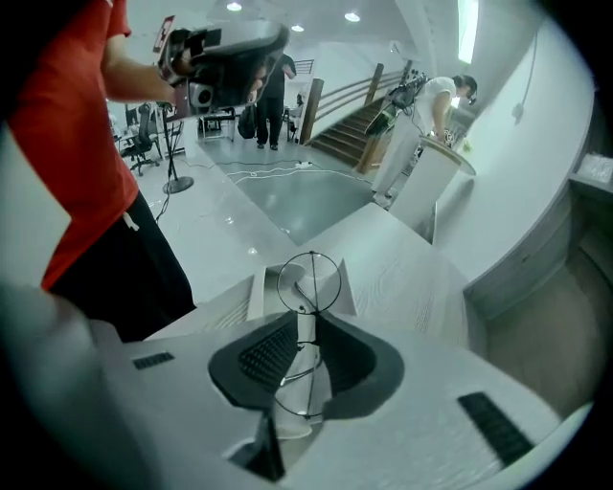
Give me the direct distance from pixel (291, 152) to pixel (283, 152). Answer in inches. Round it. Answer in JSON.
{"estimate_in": 6}
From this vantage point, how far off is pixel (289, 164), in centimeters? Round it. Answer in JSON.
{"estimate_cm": 191}
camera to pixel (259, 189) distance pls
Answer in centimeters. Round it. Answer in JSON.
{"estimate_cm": 147}
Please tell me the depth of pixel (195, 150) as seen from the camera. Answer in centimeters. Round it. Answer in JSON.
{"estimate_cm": 210}
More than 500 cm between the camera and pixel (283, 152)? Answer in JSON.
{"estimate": false}
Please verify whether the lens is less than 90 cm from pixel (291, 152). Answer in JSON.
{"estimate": false}
